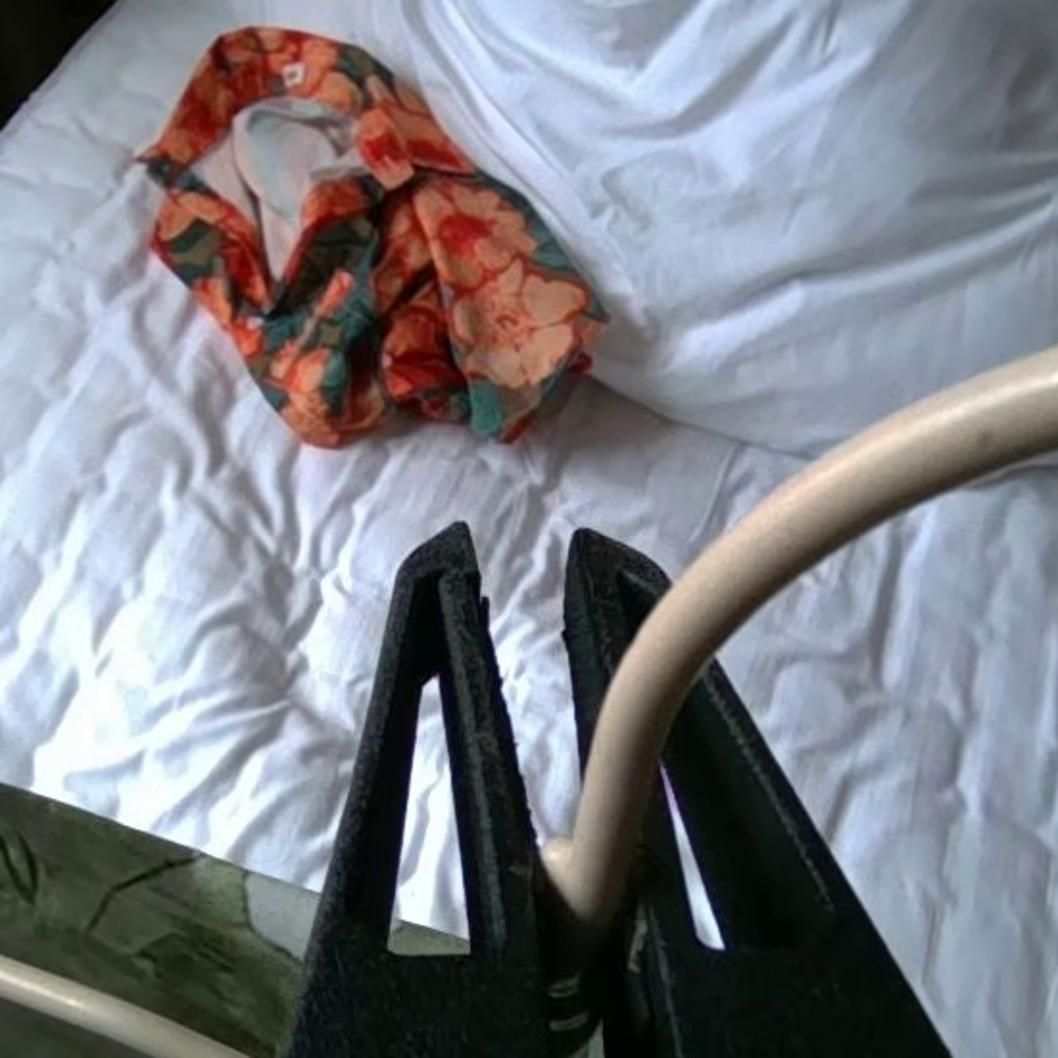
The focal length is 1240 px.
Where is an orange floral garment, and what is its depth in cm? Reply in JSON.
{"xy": [373, 239], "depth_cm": 87.6}
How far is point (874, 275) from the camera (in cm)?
81.6
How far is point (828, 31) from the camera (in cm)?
76.9
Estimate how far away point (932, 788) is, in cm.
78.6
